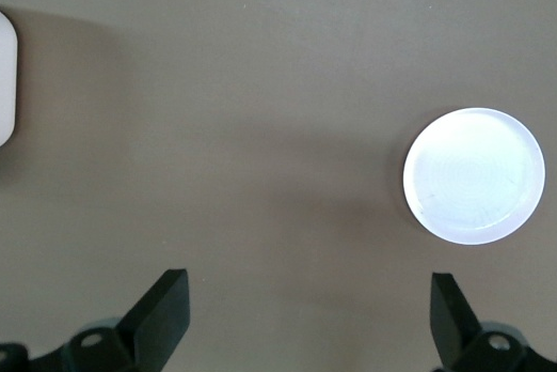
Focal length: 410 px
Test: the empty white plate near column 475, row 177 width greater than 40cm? no
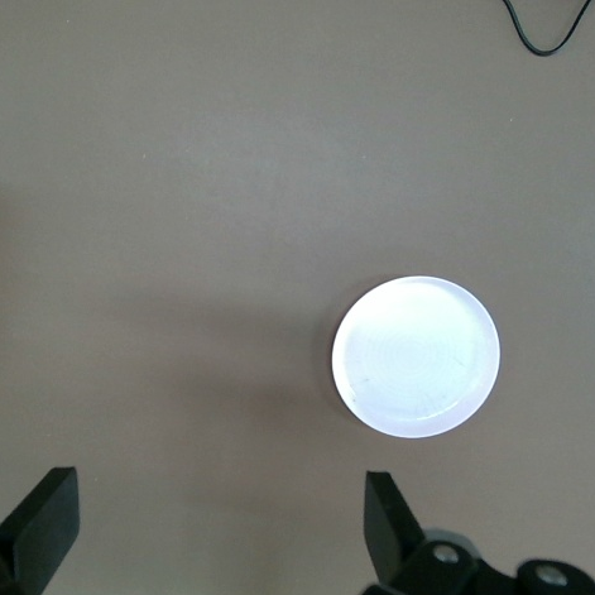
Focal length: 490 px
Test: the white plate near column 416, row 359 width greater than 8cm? yes
